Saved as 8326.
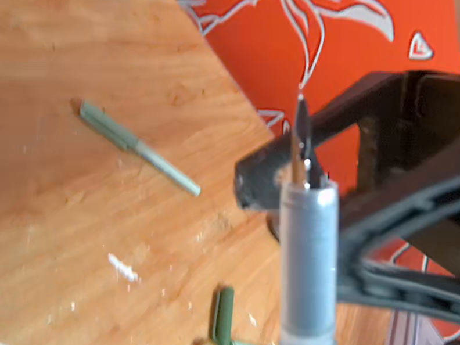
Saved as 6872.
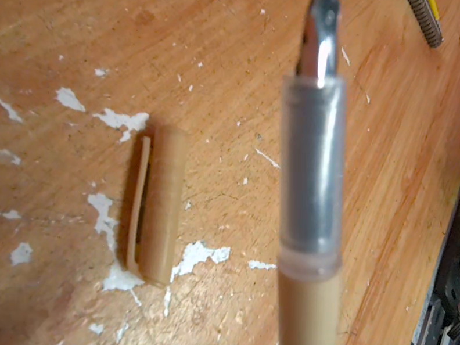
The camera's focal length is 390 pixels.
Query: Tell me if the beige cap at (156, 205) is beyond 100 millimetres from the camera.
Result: yes
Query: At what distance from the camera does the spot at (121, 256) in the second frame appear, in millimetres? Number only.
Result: 156
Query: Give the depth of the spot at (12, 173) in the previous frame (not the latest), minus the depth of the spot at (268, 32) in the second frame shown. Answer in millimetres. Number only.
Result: 105
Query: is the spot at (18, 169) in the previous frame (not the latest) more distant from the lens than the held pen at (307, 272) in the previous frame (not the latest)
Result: yes
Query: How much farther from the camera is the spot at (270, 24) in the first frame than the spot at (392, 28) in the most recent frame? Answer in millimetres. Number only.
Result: 389
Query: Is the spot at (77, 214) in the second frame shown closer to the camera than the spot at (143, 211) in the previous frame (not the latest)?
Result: yes
